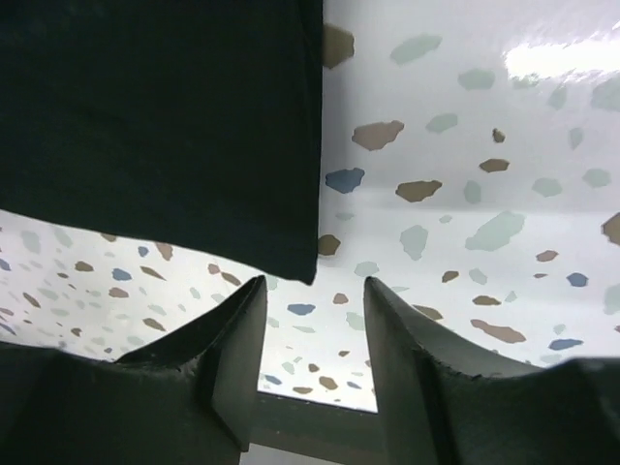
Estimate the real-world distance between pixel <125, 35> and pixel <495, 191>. Approximately 160 millimeters.
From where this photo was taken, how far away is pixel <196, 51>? Approximately 144 millimeters.
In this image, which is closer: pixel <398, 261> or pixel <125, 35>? Pixel <125, 35>.
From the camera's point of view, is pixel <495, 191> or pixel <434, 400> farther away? Pixel <495, 191>.
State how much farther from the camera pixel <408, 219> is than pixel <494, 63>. Approximately 50 millimeters.
